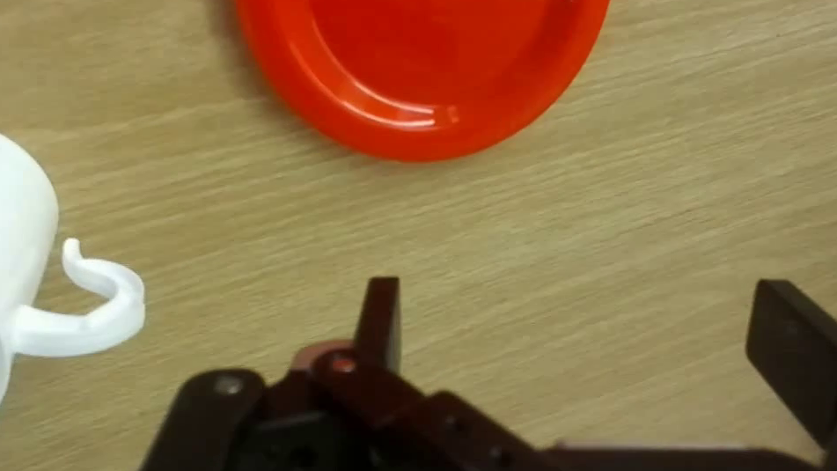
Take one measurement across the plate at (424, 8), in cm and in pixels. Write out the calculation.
Actual size ≈ 13.2 cm
Opposite edges: (241, 33), (598, 33)
Size in the image = 598 − 241 = 357 px
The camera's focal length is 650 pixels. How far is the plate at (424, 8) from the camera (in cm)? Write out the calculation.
Depth = focal length × actual size ÷ size in the image = 650 × 13.2 ÷ 357 = 24.0 cm
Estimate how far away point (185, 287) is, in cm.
25.5
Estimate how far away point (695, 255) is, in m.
0.332
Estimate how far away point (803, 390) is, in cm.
13.8
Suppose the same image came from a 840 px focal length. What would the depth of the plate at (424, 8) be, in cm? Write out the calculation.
Depth = focal length × actual size ÷ size in the image = 840 × 13.2 ÷ 357 = 31.1 cm
